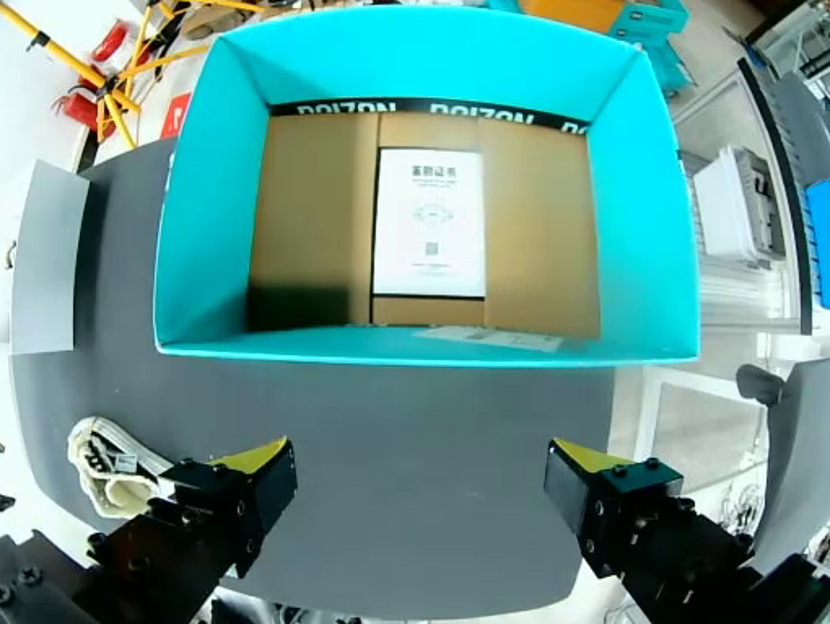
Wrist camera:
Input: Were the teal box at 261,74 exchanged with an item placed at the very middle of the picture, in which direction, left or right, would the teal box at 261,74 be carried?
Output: Right
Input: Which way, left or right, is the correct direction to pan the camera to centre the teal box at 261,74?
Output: Left
